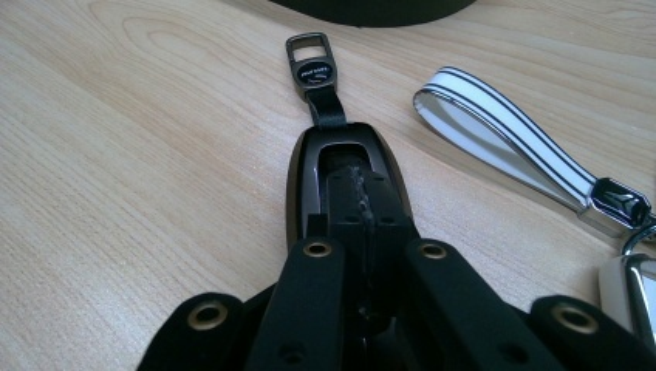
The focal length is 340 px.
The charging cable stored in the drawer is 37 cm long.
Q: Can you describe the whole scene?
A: A black gripper reaches in from the bottom of the view over a dark key fob with a short strap and metal clip, lying on a light wood-grain surface. To the right is a white strap with dark stripes, joined by metal fittings to a silvery item that is partly cut off. The edge of a black curved object shows at the top.
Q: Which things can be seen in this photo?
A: Gripper, dark key fob, striped strap with a silvery item, wood-grain surface, black curved object
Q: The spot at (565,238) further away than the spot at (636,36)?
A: no
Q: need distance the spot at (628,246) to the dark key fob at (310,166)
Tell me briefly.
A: They're about 11.0 cm apart.
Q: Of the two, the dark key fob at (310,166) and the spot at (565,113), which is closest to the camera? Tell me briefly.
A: The dark key fob at (310,166) sits closer.
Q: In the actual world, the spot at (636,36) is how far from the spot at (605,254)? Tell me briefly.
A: ~13.0 cm
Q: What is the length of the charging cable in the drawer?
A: The charging cable is 37 cm long.
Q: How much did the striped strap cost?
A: The photo doesn't show what the strap cost, so I can't tell.
